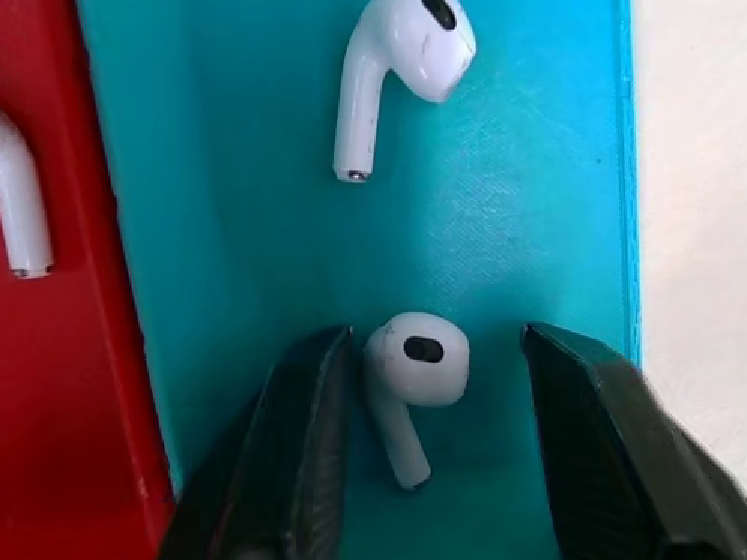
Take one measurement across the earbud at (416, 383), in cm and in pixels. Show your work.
Real span ~ 2.9 cm
Edge pixels: (416, 313), (416, 488)
Apparent span = 488 - 313 = 175 px
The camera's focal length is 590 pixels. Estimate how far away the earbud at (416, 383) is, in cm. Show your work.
Depth = focal length * real span / apparent span = 590 * 2.9 / 175 = 9.8 cm
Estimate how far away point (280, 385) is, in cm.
7.1
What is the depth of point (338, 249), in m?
0.092
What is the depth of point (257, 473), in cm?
6.1
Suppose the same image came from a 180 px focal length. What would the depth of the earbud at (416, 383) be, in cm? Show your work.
Depth = focal length * real span / apparent span = 180 * 2.9 / 175 = 3.0 cm
